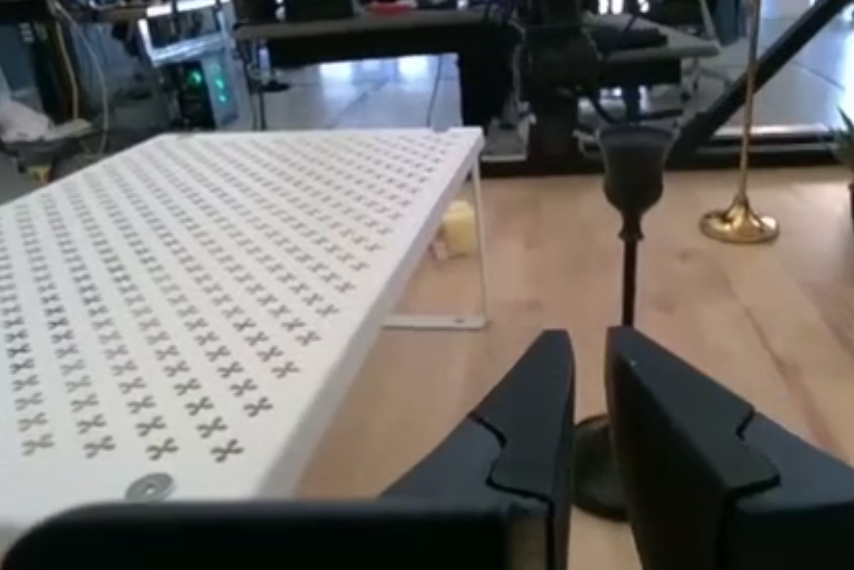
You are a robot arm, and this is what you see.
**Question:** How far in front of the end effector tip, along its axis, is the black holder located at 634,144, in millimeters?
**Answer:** For the fingertips to be even with the black holder located at 634,144, the arm must advance 158 mm.

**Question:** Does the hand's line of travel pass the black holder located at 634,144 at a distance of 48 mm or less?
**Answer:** yes

